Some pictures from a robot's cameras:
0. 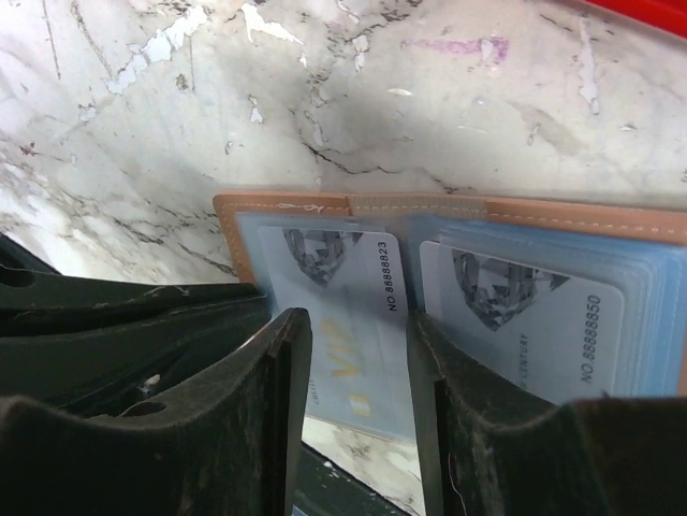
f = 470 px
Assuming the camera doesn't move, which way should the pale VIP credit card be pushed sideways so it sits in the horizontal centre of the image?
left
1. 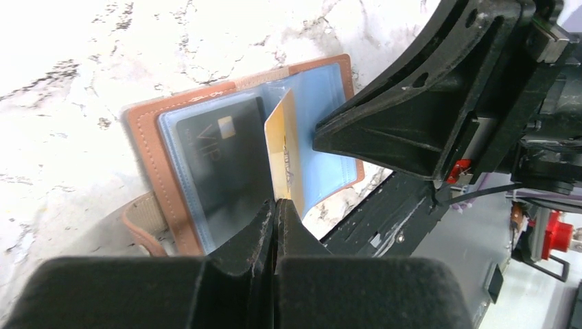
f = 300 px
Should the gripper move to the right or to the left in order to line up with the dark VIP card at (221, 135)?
left
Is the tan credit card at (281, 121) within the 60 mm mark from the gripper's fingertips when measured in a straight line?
Yes
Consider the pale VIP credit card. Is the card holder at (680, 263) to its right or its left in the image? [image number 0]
right
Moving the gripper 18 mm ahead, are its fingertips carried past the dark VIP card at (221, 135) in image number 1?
No
